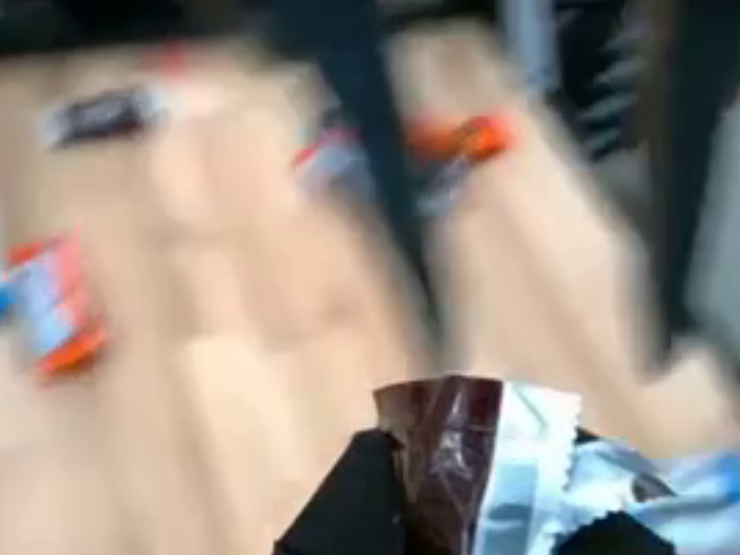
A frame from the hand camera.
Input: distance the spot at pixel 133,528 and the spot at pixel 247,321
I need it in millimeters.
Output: ~143 millimeters
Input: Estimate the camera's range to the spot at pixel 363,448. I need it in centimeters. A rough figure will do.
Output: ~10 centimeters
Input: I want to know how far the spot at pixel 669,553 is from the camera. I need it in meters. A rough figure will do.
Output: ~0.07 meters
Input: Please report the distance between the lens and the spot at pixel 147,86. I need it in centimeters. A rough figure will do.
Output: ~66 centimeters
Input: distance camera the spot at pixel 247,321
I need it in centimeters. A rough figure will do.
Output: ~53 centimeters
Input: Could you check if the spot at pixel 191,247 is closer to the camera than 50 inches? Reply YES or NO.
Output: YES
